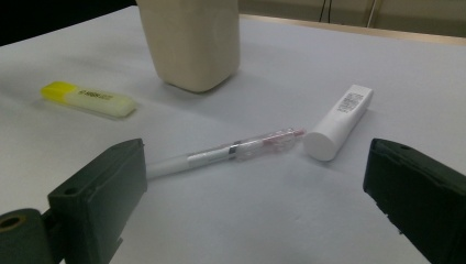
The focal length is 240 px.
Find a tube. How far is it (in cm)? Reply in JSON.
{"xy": [339, 120], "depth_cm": 17.9}
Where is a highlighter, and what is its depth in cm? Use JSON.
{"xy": [87, 100], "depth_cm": 24.2}
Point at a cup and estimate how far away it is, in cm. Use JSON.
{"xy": [192, 44], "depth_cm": 21.6}
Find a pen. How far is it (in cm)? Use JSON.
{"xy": [225, 152], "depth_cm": 18.0}
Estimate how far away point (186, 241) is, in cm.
13.9
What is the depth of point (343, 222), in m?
0.141
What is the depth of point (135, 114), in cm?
23.8
